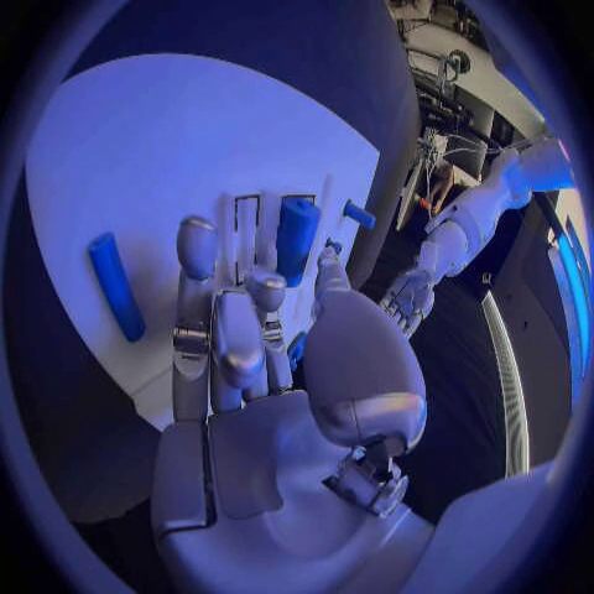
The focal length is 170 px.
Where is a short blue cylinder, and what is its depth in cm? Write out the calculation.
Position in the image: (296, 239)
Opposite edges: (277, 239), (311, 245)
Size in pixels = sqrt((311 - 277)^2 + (245 - 239)^2) = 35 px
True size ≈ 2.7 cm
Depth = focal length * true size / size in pixels = 170 * 2.7 / 35 = 13.1 cm
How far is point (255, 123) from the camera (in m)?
0.084
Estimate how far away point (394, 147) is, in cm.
27.9
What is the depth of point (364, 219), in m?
0.197
